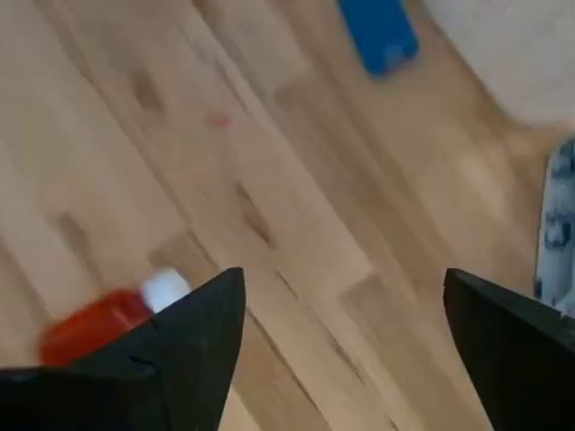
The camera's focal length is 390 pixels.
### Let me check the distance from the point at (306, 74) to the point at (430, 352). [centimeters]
I'd say 21 centimeters.

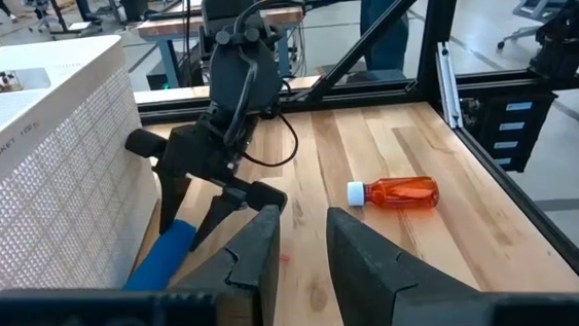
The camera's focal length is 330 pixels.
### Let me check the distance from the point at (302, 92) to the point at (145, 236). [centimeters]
I'd say 43 centimeters.

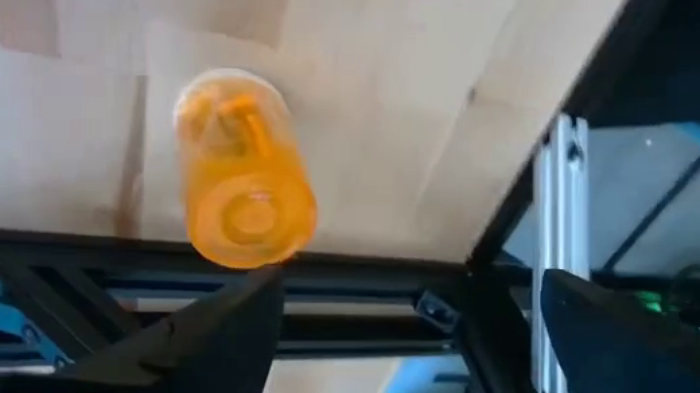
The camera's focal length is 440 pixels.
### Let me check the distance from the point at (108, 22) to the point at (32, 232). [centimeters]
I'd say 10 centimeters.

